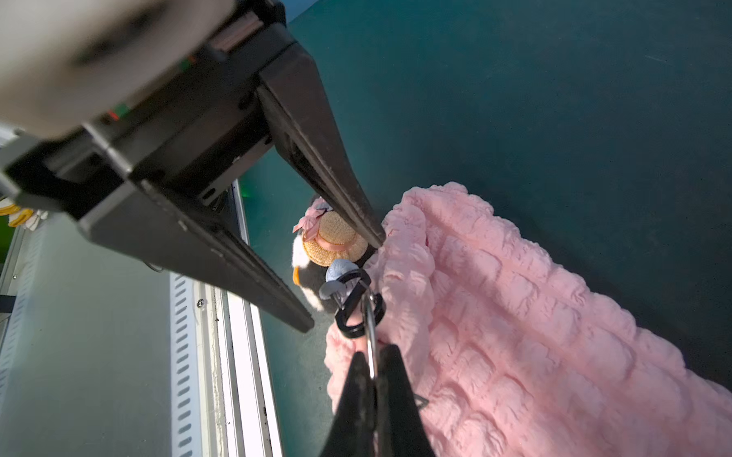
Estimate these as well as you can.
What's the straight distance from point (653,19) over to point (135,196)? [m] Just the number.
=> 0.431
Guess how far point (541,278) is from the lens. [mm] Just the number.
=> 174
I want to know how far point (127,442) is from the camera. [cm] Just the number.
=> 32.4
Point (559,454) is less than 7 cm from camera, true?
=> no
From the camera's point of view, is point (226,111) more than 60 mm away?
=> yes
